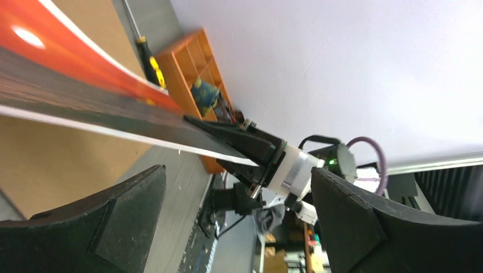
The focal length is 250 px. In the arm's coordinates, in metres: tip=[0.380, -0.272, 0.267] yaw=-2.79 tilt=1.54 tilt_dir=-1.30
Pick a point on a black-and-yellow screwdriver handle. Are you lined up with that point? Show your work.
Black-and-yellow screwdriver handle: pixel (153, 73)
Going straight down, the gripper lands: left of the image
Offset right in the image ≈ 0.124 m
Offset up in the image ≈ 0.321 m
Image right, in the arm's axes = (cos(yaw), sin(yaw)) = (cos(-2.79), sin(-2.79)) = (-0.939, -0.344)
Image up, in the arm's axes = (-sin(yaw), cos(yaw)) = (0.344, -0.939)
Move = offset right × image right + offset up × image up = 0.124 × (-0.939, -0.344) + 0.321 × (0.344, -0.939) = (-0.006, -0.344) m
Goal = tip + move = (0.380, -0.272) + (-0.006, -0.344) = (0.374, -0.616) m
Length of the move = √((-0.006)² + (-0.344)²) = 0.344 m
Lined up (within 0.02 m)? 0.344 ≥ 0.02, so no
